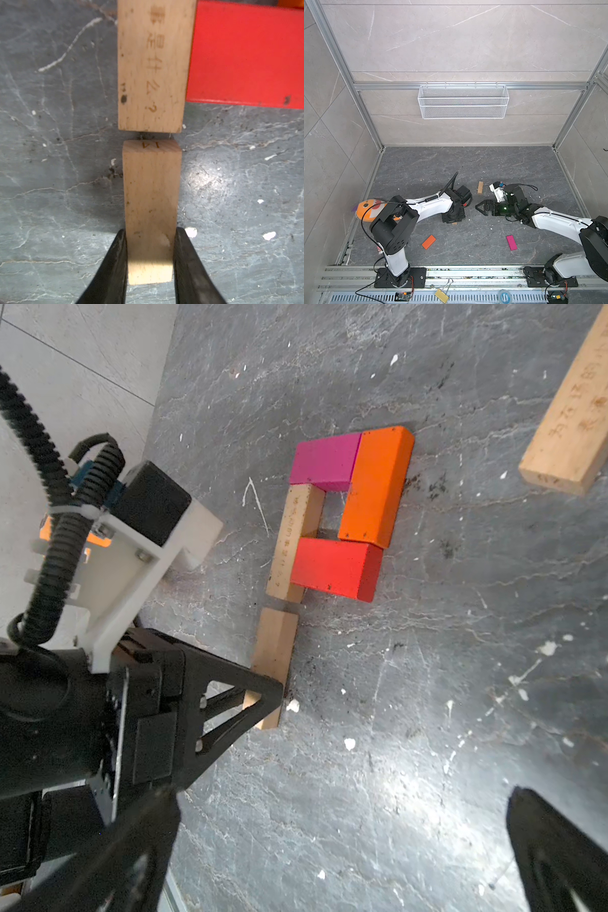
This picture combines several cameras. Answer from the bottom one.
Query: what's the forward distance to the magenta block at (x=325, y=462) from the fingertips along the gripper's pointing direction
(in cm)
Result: 17.6cm in the pointing direction.
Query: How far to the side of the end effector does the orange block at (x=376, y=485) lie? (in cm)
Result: Probably 1.5cm to the right.
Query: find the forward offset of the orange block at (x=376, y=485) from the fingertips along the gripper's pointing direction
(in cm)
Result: Something like 13.8cm.
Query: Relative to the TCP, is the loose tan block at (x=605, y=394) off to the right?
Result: yes
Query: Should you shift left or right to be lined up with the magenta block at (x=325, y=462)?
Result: Confirmed: left.
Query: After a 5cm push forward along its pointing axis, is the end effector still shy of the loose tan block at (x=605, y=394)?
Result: yes
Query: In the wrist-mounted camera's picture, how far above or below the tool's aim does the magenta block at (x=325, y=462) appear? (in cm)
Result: Nudge it 6.8cm up.
